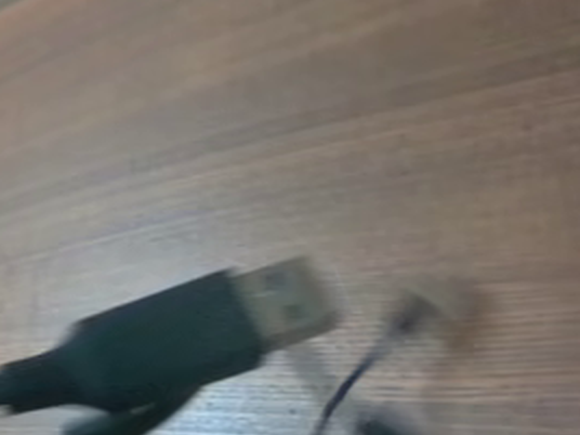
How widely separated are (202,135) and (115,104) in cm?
9.8

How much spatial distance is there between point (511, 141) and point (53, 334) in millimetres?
301

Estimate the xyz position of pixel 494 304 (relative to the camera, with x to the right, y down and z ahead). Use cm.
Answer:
(8.7, 3.8, 31.9)

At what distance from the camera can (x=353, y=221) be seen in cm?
37.0

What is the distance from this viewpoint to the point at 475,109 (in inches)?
14.24

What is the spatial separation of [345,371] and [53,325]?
0.21m

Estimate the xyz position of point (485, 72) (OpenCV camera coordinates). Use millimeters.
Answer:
(95, -72, 366)

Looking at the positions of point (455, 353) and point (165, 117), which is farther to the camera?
point (165, 117)

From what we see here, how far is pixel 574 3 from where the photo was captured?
1.172 feet

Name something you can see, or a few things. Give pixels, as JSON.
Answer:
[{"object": "USB plug", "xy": [198, 325]}]

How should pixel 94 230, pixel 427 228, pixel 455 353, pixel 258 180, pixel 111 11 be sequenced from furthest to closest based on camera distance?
1. pixel 111 11
2. pixel 94 230
3. pixel 258 180
4. pixel 427 228
5. pixel 455 353

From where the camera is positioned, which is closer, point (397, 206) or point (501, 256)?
point (501, 256)

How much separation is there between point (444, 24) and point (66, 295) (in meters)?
0.29

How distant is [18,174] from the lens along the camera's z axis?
1.770ft

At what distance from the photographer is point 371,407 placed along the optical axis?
1.072 ft

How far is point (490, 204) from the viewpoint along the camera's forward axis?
0.34m

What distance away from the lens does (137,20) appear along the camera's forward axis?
534 millimetres

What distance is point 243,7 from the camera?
0.48m
